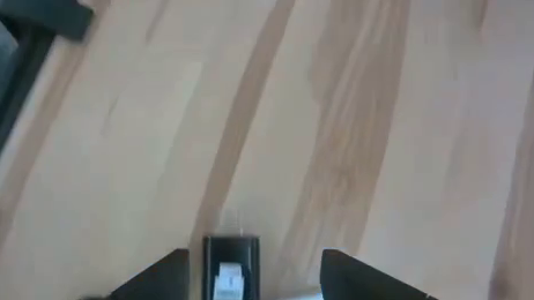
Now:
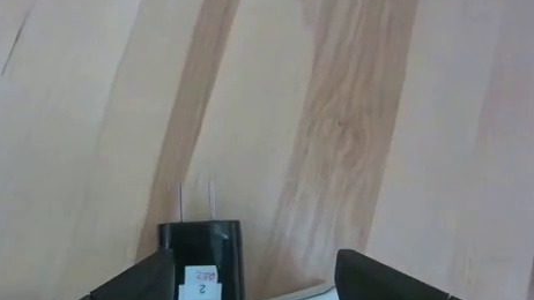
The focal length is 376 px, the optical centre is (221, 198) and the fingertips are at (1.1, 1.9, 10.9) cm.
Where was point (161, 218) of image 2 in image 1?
[205, 232]
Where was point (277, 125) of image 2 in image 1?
[291, 171]
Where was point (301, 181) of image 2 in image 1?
[307, 212]
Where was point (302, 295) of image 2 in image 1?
[302, 294]
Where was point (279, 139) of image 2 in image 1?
[291, 181]
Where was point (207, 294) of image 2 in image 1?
[234, 286]
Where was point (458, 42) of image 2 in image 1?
[430, 116]
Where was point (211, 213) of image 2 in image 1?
[240, 232]
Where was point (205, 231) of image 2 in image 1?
[234, 243]
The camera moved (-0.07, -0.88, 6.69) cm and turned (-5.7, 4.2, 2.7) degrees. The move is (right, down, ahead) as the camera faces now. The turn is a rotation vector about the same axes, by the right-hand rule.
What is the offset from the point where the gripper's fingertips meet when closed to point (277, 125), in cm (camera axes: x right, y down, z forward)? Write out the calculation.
Same point in image 1: (291, 171)
Lens distortion: small
With the camera's turn undone = (291, 171) rotated by (5.7, -4.2, -2.7) degrees = (261, 131)
Shift in x = 261 - 277 = -16 px
Pixels from centre = 261 - 221 = 40 px
Depth = (focal length × move right - pixels from centre × move ahead) / shift = (376 × (-0.07) - 40 × 6.69) / (-16) = (-26.32 - 267.6) / (-16) = -293.92 / (-16) = 18.4 cm
Right of the camera = (x - centre x) × depth / focal length = (277 - 221) × 18.4 / 376 = 2.7 cm
Down from the camera = (y - centre y) × depth / focal length = (125 - 198) × 18.4 / 376 = -3.6 cm
Offset = (right, down, depth) - fingertips = (2.7, -3.6, 18.4) - (1.1, 1.9, 10.9) = (1.6, -5.5, 7.5) cm
If I closed now, would that point be between the fingertips? no
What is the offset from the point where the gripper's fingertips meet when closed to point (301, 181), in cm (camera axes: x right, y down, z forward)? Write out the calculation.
Same point in image 1: (307, 212)
Lens distortion: small
With the camera's turn undone = (307, 212) rotated by (5.7, -4.2, -2.7) degrees = (278, 171)
Shift in x = 278 - 301 = -23 px
Pixels from centre = 278 - 221 = 57 px
Depth = (focal length × move right - pixels from centre × move ahead) / shift = (376 × (-0.07) - 57 × 6.69) / (-23) = (-26.32 - 381.33) / (-23) = -407.65 / (-23) = 17.7 cm
Right of the camera = (x - centre x) × depth / focal length = (301 - 221) × 17.7 / 376 = 3.8 cm
Down from the camera = (y - centre y) × depth / focal length = (181 - 198) × 17.7 / 376 = -0.8 cm
Offset = (right, down, depth) - fingertips = (3.8, -0.8, 17.7) - (1.1, 1.9, 10.9) = (2.7, -2.7, 6.8) cm
If I closed now, would that point be between the fingertips? no
